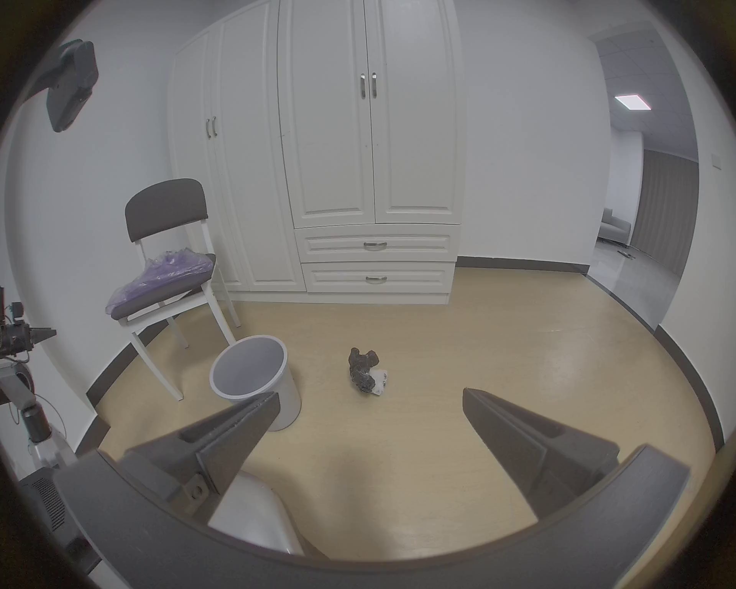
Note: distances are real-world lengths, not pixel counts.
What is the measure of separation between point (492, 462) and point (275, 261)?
4.100ft

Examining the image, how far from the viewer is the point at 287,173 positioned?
30.76 inches

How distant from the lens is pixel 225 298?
88.5 centimetres

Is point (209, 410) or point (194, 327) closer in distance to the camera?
point (209, 410)

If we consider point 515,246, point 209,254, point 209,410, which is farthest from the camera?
point 515,246

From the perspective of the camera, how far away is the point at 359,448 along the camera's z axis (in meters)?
0.482

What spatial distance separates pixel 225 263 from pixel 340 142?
3.138ft

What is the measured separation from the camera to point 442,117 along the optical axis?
0.606 m

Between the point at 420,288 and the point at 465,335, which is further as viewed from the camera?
the point at 420,288

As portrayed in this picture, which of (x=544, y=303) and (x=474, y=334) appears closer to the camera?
(x=474, y=334)

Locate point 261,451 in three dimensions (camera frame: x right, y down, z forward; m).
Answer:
(-0.322, 0.469, 0.456)

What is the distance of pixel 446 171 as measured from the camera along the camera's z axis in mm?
724

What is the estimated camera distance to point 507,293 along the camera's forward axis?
3.766ft

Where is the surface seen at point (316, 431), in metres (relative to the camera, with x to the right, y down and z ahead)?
(-0.161, 0.417, 0.527)

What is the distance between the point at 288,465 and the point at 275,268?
3.057 feet

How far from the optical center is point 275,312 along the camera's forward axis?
1094 millimetres

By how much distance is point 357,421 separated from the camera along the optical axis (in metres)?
0.556

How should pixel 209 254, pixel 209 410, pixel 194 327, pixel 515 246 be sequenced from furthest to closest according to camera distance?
pixel 515 246 > pixel 194 327 > pixel 209 254 > pixel 209 410

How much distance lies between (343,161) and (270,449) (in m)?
1.083

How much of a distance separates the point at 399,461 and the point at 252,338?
22.02 inches

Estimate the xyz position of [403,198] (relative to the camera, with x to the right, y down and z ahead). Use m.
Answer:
(0.155, -0.419, 0.809)

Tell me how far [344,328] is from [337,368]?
0.246m

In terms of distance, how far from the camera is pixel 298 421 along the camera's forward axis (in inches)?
21.74
